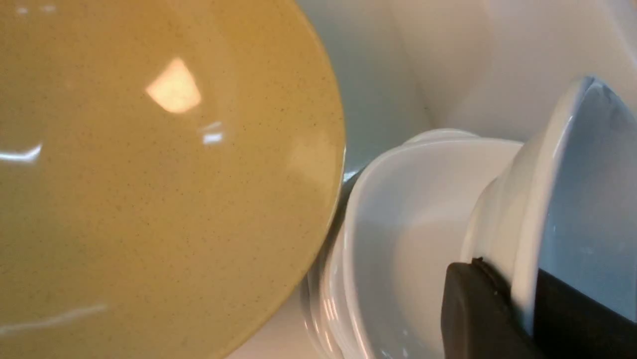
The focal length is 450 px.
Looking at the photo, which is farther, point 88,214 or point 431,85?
point 431,85

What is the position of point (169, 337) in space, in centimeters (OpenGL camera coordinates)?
(-6.3, -6.3, -18.6)

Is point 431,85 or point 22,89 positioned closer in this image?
point 22,89

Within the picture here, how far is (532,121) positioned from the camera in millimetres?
243

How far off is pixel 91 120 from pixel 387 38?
0.215 m

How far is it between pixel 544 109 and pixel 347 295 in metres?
0.144

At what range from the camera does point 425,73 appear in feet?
1.058

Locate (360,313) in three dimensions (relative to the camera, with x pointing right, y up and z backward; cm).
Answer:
(1.6, -5.2, -18.3)

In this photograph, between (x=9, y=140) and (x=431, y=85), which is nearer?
(x=9, y=140)

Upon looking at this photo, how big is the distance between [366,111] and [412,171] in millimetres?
130

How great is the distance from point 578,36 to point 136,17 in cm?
22.4

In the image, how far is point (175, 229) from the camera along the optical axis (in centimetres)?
23.3

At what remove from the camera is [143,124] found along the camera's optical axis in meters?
0.253

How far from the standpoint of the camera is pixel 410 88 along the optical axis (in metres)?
0.335

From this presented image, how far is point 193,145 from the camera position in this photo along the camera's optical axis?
0.250 meters

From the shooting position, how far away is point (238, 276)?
0.197m

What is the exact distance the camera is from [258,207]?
8.55 inches

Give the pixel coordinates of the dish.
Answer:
(527,214)
